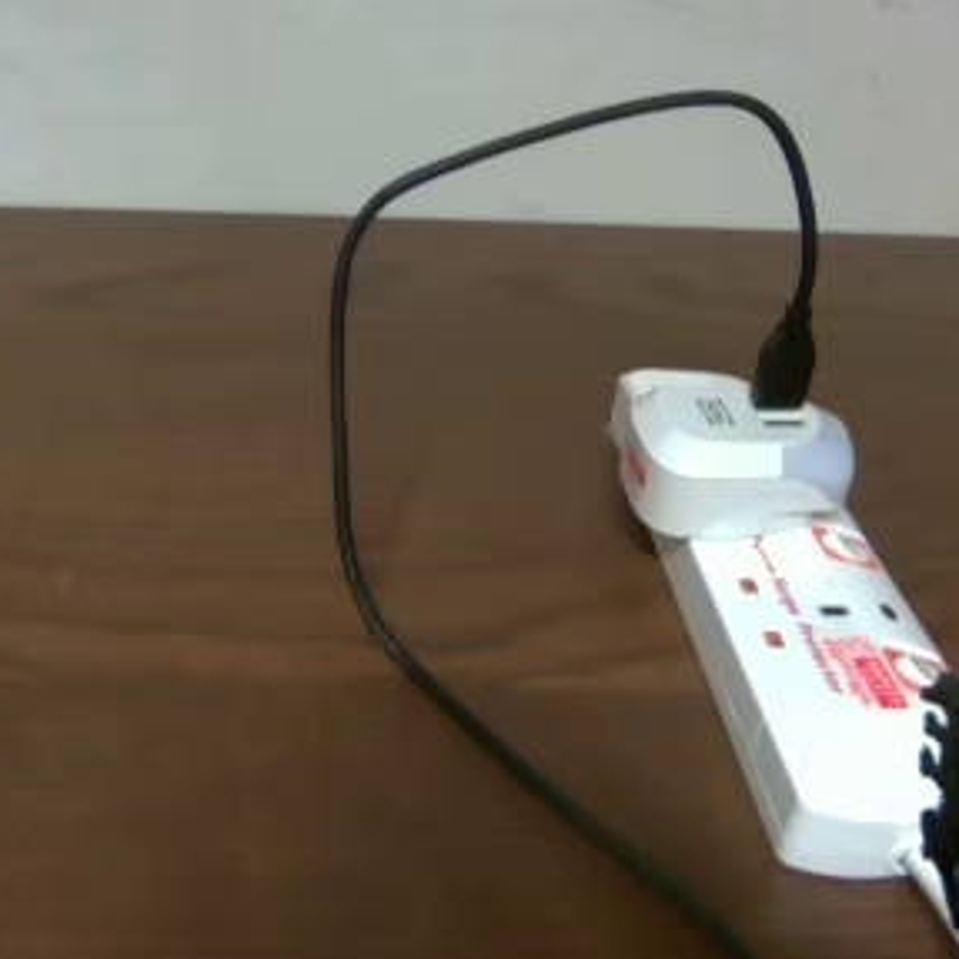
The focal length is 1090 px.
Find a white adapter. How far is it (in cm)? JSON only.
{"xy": [820, 653], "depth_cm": 29.5}
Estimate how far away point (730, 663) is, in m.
0.30
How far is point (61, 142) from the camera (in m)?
0.59
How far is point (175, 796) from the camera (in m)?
0.29
